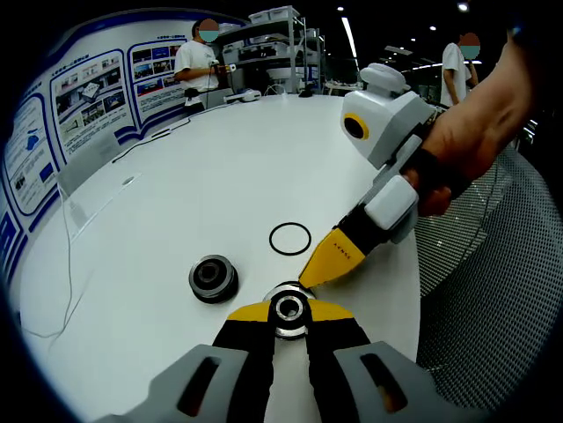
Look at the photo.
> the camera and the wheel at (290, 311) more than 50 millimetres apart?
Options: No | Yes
Yes
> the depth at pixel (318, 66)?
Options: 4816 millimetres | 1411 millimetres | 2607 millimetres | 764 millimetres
2607 millimetres
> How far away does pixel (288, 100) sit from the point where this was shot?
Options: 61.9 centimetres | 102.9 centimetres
102.9 centimetres
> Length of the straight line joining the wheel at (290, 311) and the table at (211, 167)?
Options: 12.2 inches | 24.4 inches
12.2 inches
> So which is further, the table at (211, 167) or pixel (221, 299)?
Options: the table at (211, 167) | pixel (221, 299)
the table at (211, 167)
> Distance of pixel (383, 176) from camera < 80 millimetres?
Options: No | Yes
No
